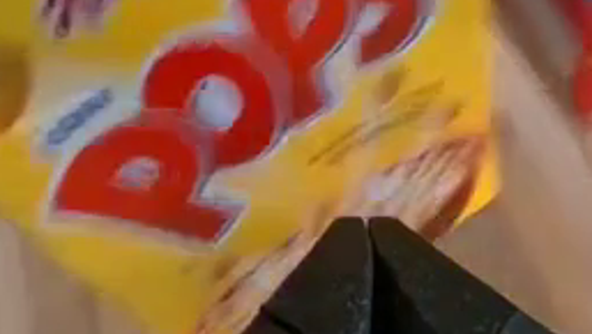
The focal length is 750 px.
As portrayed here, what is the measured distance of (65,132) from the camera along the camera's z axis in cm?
9.0

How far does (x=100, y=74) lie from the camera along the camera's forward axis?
0.086 metres

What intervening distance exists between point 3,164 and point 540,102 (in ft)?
0.418

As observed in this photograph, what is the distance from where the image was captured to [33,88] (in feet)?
0.273

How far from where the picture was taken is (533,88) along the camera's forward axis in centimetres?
17.8

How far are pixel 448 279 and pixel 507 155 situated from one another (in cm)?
9.3

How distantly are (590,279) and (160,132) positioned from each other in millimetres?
99

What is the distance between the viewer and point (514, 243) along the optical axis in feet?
0.524

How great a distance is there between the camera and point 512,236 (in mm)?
161

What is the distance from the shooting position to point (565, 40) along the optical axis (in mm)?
150

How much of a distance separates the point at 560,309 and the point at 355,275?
82 millimetres

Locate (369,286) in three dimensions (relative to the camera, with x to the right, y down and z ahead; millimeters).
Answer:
(8, 13, 82)

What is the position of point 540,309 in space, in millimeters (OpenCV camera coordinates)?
(49, 29, 151)

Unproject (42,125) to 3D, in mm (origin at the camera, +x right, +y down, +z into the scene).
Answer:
(-30, -5, 87)

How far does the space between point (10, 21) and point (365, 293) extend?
0.046 meters

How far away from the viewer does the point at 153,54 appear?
0.087 meters

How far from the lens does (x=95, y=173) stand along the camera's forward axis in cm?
9.7
